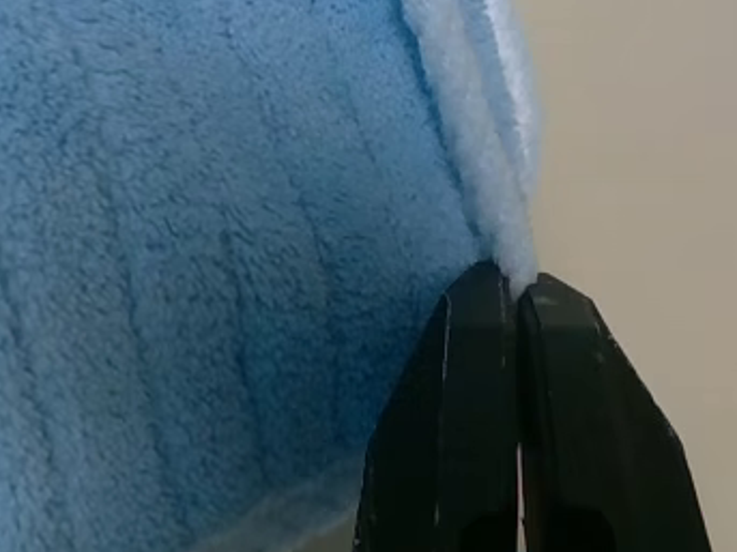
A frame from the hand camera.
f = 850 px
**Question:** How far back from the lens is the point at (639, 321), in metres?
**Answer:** I'd say 0.162 metres.

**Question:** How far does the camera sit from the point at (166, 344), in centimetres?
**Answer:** Roughly 12.2 centimetres.

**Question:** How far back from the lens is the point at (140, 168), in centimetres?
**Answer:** It's roughly 12.0 centimetres from the lens.

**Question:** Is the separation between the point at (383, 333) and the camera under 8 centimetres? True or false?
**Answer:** false

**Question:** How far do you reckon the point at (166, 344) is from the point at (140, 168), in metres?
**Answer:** Roughly 0.025 metres in a straight line.

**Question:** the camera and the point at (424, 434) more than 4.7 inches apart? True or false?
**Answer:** false

